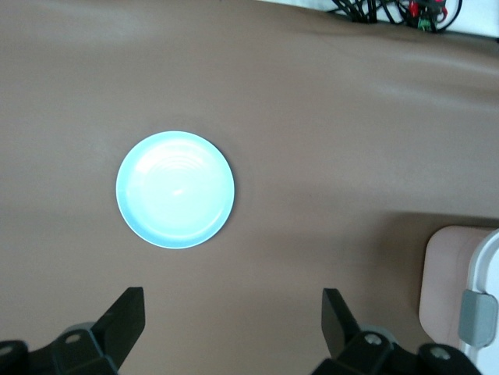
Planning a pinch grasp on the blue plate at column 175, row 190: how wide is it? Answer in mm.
about 186mm

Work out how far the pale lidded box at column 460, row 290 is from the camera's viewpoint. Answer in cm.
about 39.6cm

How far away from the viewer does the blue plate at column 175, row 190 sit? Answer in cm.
about 48.9cm

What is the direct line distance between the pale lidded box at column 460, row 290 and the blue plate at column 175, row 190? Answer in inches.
about 16.9in

